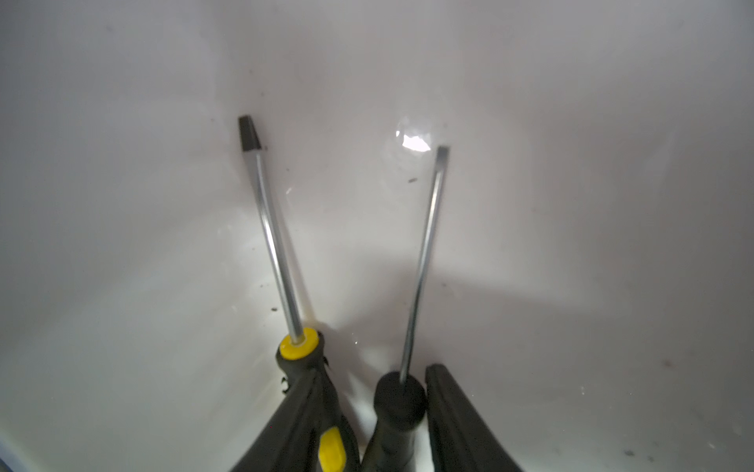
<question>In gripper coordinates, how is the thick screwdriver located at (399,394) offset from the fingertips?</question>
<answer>Right by 0.009 metres, down by 0.002 metres, back by 0.003 metres</answer>
